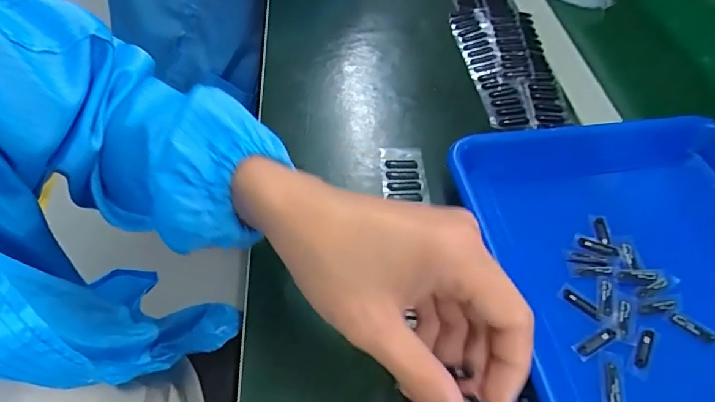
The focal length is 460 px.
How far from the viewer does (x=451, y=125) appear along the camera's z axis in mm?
440

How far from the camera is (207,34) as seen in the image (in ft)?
2.554

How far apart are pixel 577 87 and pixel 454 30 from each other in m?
0.172

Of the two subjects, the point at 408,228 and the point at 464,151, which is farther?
the point at 464,151

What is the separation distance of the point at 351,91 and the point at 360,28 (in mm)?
120

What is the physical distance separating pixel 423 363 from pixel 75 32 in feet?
0.905

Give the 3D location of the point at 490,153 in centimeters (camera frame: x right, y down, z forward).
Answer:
(11.0, -3.9, 38.4)

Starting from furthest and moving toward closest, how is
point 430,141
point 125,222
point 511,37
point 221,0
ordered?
point 221,0 → point 511,37 → point 430,141 → point 125,222

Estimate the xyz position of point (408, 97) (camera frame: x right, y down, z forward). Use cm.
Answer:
(5.0, -10.2, 45.9)

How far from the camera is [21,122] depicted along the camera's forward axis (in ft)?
0.835

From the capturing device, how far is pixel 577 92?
58.3 cm

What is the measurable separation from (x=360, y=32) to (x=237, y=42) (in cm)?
33.7

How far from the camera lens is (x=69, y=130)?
0.281 meters

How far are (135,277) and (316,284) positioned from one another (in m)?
0.354

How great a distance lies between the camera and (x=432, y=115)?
0.445 meters

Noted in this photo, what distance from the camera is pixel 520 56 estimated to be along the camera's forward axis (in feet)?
1.596

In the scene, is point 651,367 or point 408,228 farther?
point 651,367

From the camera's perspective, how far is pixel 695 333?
0.997 ft

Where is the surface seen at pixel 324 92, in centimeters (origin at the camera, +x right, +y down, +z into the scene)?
(-3.3, -10.8, 46.3)

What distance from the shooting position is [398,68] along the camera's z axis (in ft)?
1.603

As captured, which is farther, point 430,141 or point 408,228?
point 430,141

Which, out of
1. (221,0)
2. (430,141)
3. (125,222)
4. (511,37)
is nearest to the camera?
(125,222)

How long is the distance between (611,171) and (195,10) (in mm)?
665
